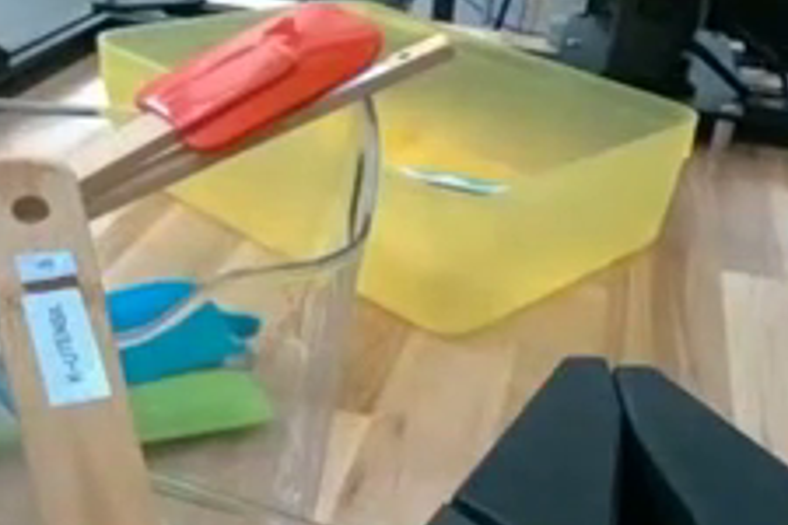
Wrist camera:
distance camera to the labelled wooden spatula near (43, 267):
10.0 inches.
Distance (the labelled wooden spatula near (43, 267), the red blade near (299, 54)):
7.4 inches.
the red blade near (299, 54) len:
3.3 inches.
